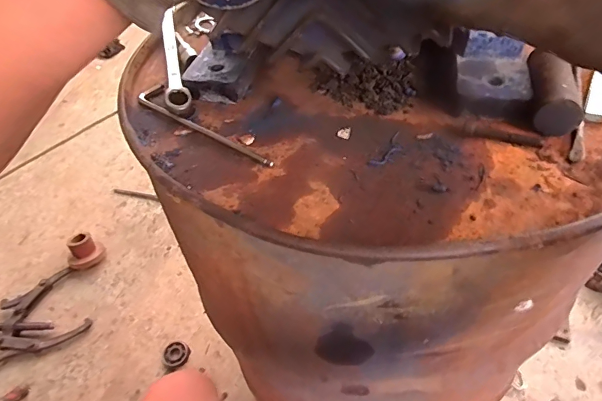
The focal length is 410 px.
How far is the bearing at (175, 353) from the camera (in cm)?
116.3
